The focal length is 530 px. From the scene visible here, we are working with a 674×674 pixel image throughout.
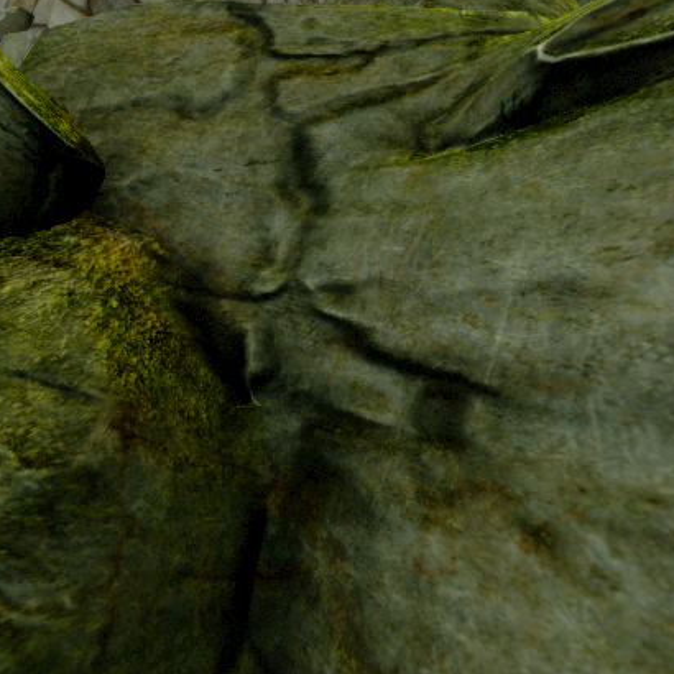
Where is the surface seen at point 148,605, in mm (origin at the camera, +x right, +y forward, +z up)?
(-340, 947, -478)

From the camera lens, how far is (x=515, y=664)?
2.63 ft

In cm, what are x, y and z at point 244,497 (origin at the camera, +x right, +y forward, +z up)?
(-21, 117, -35)

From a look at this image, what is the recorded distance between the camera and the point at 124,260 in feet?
4.50

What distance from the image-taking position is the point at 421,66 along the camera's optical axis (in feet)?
5.17

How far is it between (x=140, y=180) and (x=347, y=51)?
780mm

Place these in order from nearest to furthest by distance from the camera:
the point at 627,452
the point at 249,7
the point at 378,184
1. the point at 627,452
2. the point at 378,184
3. the point at 249,7

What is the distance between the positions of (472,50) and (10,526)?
1.67 metres

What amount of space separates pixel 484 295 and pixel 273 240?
0.67 metres

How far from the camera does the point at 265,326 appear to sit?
54.1 inches

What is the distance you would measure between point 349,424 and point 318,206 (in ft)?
2.07

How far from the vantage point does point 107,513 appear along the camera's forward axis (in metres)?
0.93

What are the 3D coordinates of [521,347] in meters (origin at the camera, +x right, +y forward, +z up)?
(0.32, 0.94, -0.02)

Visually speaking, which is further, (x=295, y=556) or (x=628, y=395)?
(x=295, y=556)

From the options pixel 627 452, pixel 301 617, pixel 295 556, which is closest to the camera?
pixel 627 452

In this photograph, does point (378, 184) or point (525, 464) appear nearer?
point (525, 464)

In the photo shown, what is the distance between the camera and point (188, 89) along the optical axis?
1.70 metres

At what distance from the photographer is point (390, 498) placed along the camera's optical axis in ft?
3.39

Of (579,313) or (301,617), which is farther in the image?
(301,617)

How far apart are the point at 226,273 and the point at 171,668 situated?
3.04 feet

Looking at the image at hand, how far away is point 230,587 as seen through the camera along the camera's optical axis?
3.56ft

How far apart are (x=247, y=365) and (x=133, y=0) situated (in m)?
3.49

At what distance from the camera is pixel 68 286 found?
1.21 meters
